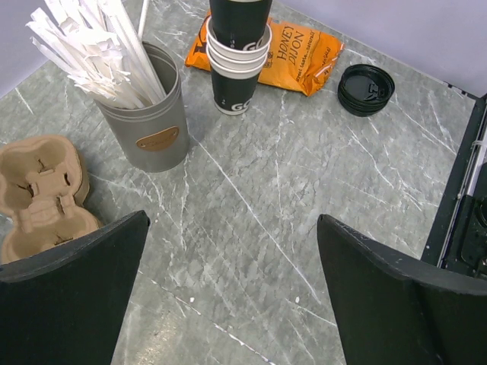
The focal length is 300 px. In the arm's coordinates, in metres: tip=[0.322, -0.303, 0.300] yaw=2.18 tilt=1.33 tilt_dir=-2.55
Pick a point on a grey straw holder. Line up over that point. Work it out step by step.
Grey straw holder: at (151, 133)
Where the gripper would land: (222, 287)
Error right in the image ≈ -0.096 m
Error up in the image ≈ 0.165 m
Image right, in the arm's axes = (cos(yaw), sin(yaw)) = (cos(2.18), sin(2.18)) = (-0.572, 0.820)
Image up, in the arm's axes = (-sin(yaw), cos(yaw)) = (-0.820, -0.572)
Move = error right × image right + error up × image up = -0.096 × (-0.572, 0.820) + 0.165 × (-0.820, -0.572) = (-0.080, -0.173) m
New position = tip + move = (0.322, -0.303) + (-0.080, -0.173) = (0.242, -0.476) m
Distance to move = √((-0.080)² + (-0.173)²) = 0.191 m
Lined up already (within 0.02 m)? 0.191 ≥ 0.02, so no
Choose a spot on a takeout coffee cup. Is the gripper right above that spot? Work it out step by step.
Takeout coffee cup: at (239, 19)
Where the gripper would land: (222, 287)
Error right in the image ≈ 0.007 m
Error up in the image ≈ 0.270 m
Image right, in the arm's axes = (cos(yaw), sin(yaw)) = (cos(2.18), sin(2.18)) = (-0.572, 0.820)
Image up, in the arm's axes = (-sin(yaw), cos(yaw)) = (-0.820, -0.572)
Move = error right × image right + error up × image up = 0.007 × (-0.572, 0.820) + 0.270 × (-0.820, -0.572) = (-0.225, -0.149) m
New position = tip + move = (0.322, -0.303) + (-0.225, -0.149) = (0.097, -0.452) m
Distance to move = √((-0.225)² + (-0.149)²) = 0.270 m
Lined up (within 0.02 m)? 0.270 ≥ 0.02, so no
